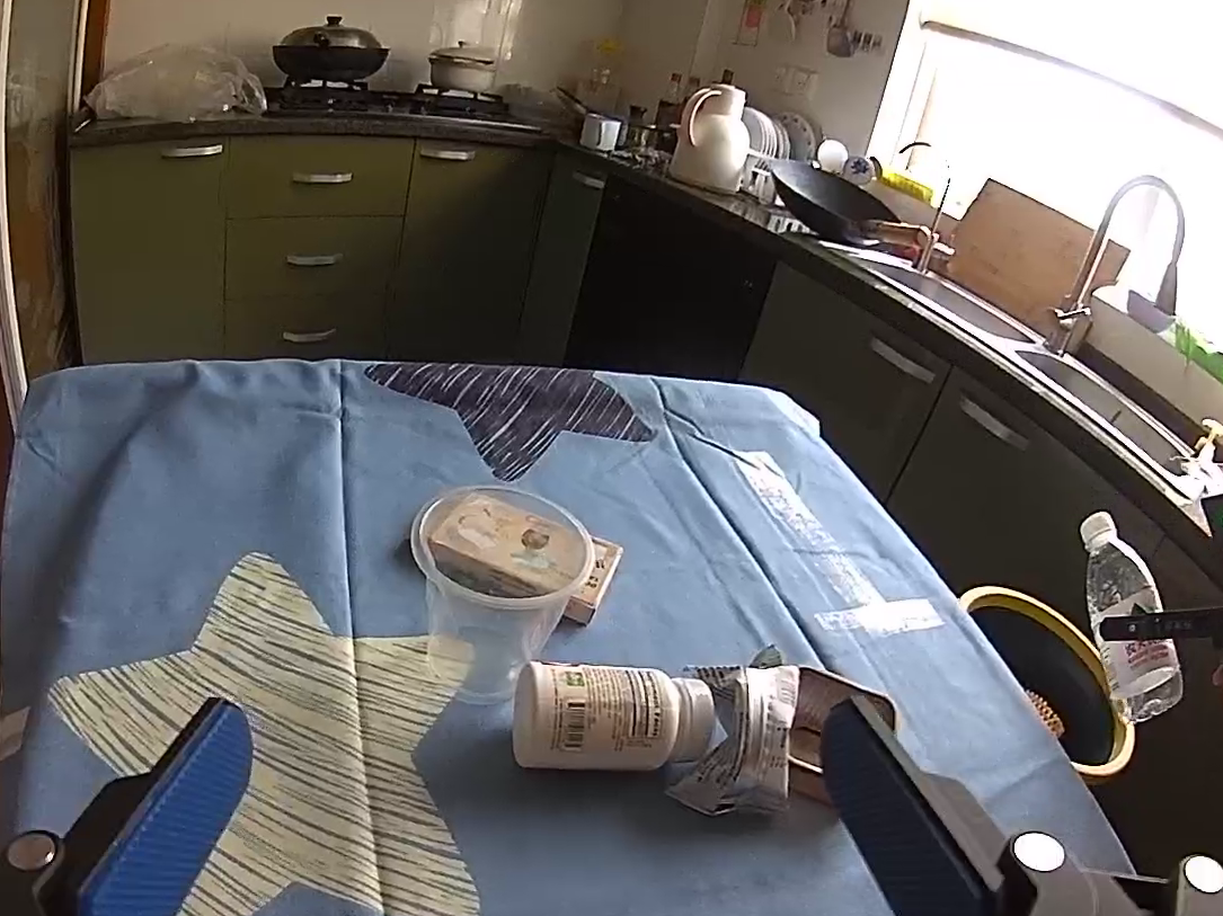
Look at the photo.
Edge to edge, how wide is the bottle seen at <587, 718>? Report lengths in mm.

approximately 45mm

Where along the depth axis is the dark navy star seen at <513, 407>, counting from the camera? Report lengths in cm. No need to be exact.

approximately 53cm

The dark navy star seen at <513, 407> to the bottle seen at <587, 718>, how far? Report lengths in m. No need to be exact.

approximately 0.31m

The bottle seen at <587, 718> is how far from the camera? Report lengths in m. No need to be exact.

approximately 0.28m

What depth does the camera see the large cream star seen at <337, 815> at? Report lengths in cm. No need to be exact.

approximately 26cm

